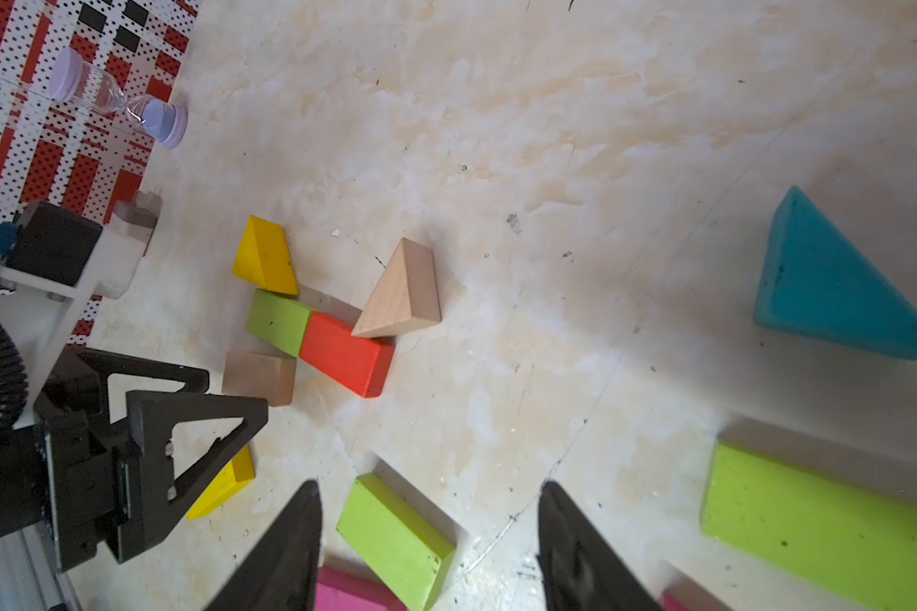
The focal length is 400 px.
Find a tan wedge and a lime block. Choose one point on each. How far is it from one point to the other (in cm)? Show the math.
Tan wedge: at (402, 295), depth: about 20.0 cm
Lime block: at (393, 541), depth: about 19.8 cm
Difference in the image plane: about 11.4 cm
Depth difference = 20.0 - 19.8 = 0.2 cm
Total distance = sqrt(difference in the image plane^2 + depth difference^2) = sqrt(11.4^2 + 0.2^2) = 11.4 cm
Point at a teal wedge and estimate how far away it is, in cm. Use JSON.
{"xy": [834, 290], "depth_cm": 11.8}
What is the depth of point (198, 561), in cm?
29.3
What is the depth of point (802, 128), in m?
0.15
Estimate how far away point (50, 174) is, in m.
0.45
